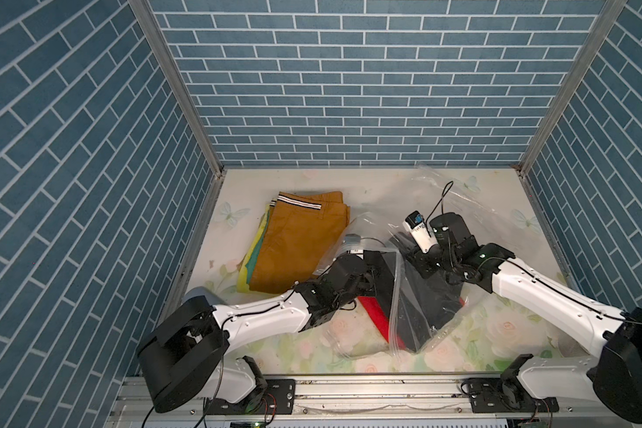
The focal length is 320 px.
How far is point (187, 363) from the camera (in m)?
0.424
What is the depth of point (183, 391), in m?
0.427
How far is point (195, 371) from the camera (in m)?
0.415
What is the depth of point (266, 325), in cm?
51.6
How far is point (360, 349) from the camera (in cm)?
82.7
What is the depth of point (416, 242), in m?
0.745
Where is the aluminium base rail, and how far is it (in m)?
(342, 406), 0.744 m
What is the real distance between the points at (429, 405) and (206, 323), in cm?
56.1
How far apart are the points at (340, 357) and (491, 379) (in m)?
0.367
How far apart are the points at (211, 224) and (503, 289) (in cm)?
90.1
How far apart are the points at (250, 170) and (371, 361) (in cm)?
81.1
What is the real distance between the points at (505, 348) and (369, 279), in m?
0.460
